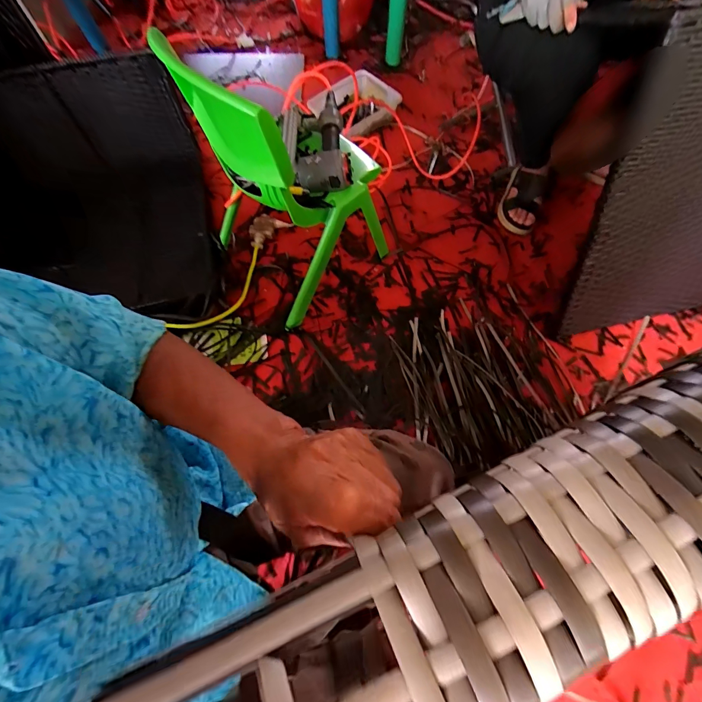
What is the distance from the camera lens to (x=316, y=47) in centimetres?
149.5

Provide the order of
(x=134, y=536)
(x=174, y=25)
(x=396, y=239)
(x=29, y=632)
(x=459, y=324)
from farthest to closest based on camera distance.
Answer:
(x=174, y=25), (x=396, y=239), (x=459, y=324), (x=134, y=536), (x=29, y=632)

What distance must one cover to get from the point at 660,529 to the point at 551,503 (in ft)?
0.12

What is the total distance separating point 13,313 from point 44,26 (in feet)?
6.21

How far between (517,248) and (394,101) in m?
0.66

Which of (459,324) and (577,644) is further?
(459,324)

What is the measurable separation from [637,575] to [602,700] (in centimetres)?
79.2

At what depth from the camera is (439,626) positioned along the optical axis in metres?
0.12

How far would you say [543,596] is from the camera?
0.12 m

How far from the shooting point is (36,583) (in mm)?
177

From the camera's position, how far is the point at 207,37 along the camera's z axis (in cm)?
163.4

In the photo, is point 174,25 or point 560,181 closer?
point 560,181

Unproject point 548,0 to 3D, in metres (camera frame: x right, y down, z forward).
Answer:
(0.357, -0.634, 0.652)

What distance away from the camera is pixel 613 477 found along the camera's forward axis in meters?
0.14

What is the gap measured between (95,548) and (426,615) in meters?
0.19

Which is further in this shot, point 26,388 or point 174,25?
point 174,25

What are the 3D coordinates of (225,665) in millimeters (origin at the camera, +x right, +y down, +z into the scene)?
(-42, 104, 119)

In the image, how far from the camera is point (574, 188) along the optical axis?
1.12 m

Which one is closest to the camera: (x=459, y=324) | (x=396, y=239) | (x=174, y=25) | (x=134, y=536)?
(x=134, y=536)

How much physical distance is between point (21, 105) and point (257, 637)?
1.45m

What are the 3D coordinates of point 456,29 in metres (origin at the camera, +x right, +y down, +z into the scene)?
(0.421, -1.287, 1.441)

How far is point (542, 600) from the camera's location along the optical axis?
119 millimetres

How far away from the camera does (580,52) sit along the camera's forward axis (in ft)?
2.20
